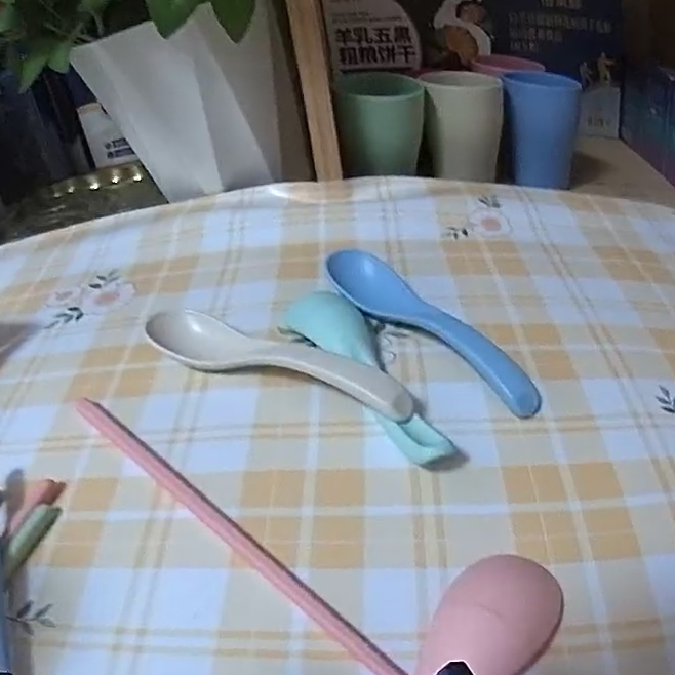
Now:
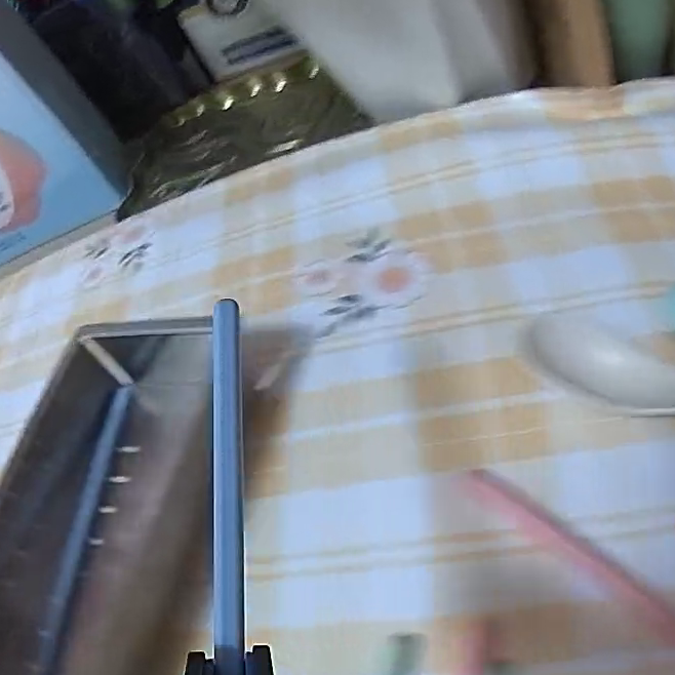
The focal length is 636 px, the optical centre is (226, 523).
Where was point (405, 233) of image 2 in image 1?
[133, 272]
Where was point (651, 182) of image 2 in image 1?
[336, 243]
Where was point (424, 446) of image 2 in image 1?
[69, 389]
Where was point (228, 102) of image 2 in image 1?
[95, 184]
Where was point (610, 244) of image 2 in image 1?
[272, 280]
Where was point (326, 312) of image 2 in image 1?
[56, 315]
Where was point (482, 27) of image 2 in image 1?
[247, 131]
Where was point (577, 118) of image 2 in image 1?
[308, 202]
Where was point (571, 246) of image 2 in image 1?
[241, 281]
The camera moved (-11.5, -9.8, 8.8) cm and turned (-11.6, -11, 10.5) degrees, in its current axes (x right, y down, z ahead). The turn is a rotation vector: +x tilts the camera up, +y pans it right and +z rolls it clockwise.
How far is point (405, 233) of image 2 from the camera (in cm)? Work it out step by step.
Same point in image 1: (133, 272)
Lens distortion: too large to triangulate
Depth ≈ 28.6 cm
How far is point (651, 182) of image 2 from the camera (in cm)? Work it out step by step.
Same point in image 1: (336, 243)
Lens distortion: too large to triangulate
Depth ≈ 22.9 cm
